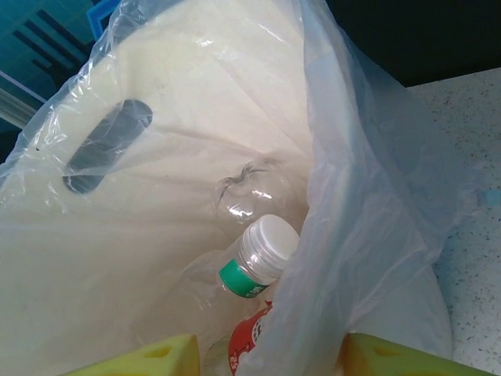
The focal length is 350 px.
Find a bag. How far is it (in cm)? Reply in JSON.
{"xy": [194, 89], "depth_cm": 25.0}
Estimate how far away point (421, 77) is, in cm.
44.6
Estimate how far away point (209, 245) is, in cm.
33.3
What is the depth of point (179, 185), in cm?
30.6
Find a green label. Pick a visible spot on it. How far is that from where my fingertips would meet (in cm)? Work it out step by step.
Where the fingertips would meet: pixel (270, 351), depth ≈ 9.3 cm
Green label: pixel (232, 275), depth ≈ 23.5 cm
Forward = object depth - fingertip depth = 23.5 - 9.3 = 14.2 cm
Right of the fingertips ≈ -2.3 cm
Down from the fingertips ≈ 0.2 cm
Distance = sqrt(forward^2 + right^2 + down^2) = sqrt(14.2^2 + (-2.3)^2 + 0.2^2) = 14.4 cm
